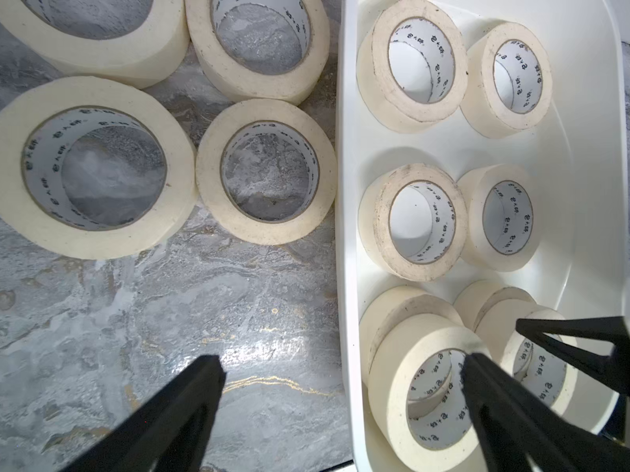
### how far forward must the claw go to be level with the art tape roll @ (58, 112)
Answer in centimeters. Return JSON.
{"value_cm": 12.5}

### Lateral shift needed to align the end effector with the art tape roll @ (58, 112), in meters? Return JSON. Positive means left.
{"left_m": 0.189}

